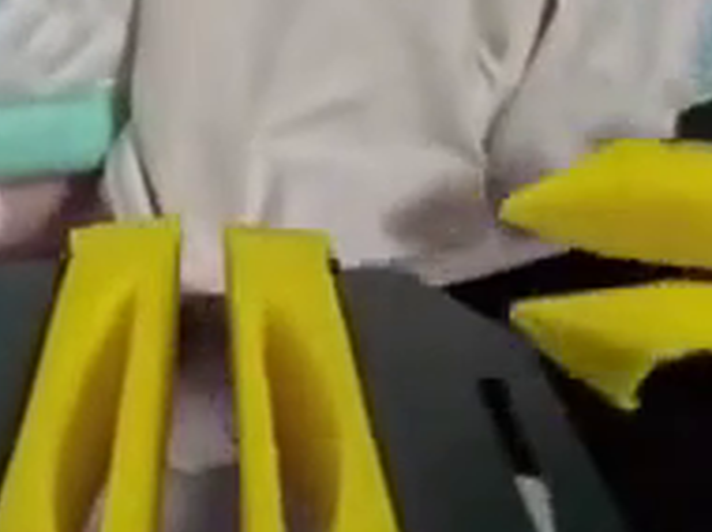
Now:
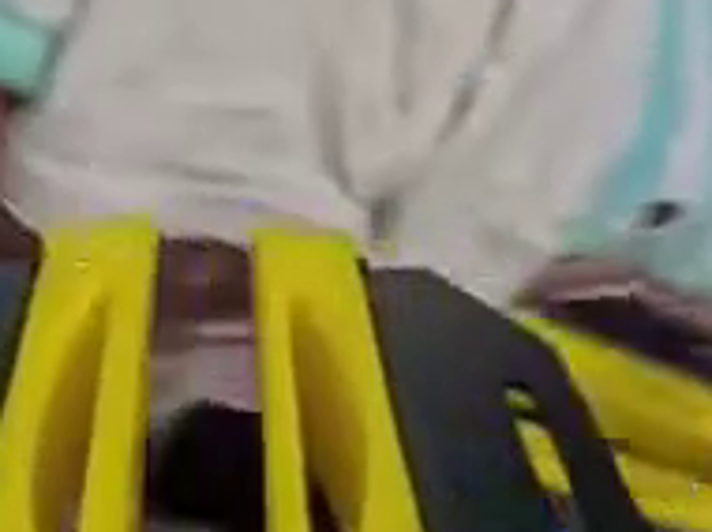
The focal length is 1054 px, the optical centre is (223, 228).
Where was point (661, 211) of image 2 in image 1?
out of view
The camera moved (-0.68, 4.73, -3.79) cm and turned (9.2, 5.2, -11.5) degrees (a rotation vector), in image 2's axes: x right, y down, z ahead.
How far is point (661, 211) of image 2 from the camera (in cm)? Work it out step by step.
In image 1: out of view, so can't triangulate
Depth ≈ 54.7 cm
